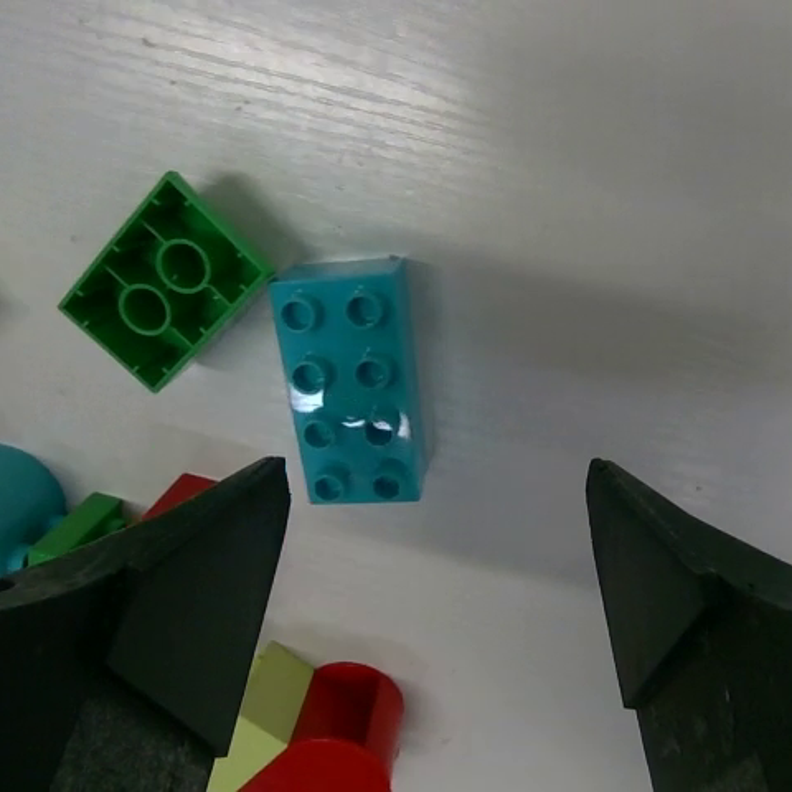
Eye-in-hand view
[request] Suppose the green square brick at pixel <165, 281> stays put and the cyan brick at pixel <355, 405> is blown toward it. Would the cyan brick at pixel <355, 405> drift to the right in the photo?
[reply] No
[request] If the green square brick at pixel <165, 281> and the cyan brick at pixel <355, 405> traded places, would the green square brick at pixel <165, 281> then be on the left or right of the cyan brick at pixel <355, 405> in the photo?
[reply] Right
